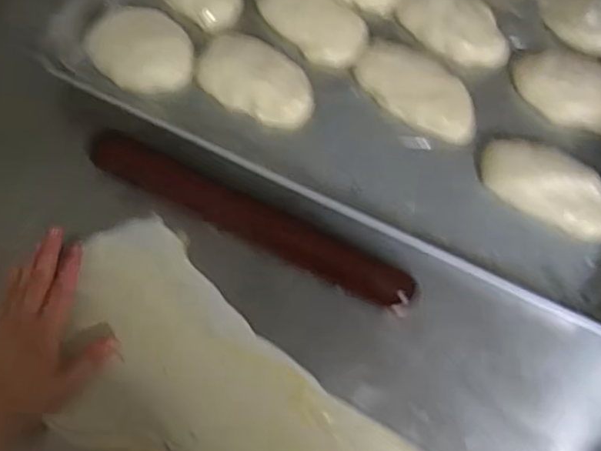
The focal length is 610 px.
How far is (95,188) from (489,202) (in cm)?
37.8

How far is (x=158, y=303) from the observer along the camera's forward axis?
550 mm

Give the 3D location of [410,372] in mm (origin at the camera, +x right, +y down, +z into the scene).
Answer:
(95, 128, 557)

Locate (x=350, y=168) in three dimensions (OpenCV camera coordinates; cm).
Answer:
(4.8, -5.8, 61.0)

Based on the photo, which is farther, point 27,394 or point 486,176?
point 486,176

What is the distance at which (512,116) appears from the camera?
628 millimetres

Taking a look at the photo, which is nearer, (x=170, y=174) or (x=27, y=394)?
(x=27, y=394)

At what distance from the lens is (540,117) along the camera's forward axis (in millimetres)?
628

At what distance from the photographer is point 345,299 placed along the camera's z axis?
0.57 metres

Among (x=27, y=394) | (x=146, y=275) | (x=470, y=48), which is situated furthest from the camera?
(x=470, y=48)

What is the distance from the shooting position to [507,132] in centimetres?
62.5

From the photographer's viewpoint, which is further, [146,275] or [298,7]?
[298,7]

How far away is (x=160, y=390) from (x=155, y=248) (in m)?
0.13

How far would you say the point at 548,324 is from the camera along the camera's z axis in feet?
1.89

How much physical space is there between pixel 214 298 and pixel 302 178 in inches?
5.80

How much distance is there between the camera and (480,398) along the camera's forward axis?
1.851ft

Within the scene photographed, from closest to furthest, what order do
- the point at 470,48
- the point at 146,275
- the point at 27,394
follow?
the point at 27,394
the point at 146,275
the point at 470,48

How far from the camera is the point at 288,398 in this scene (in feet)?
1.80

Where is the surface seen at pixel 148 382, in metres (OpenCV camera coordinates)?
(-0.134, 0.137, 0.534)

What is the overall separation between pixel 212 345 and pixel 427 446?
205 millimetres

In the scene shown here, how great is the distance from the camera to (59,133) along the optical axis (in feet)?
1.85

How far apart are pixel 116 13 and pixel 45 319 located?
0.32 metres

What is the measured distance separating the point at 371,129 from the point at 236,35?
167 millimetres
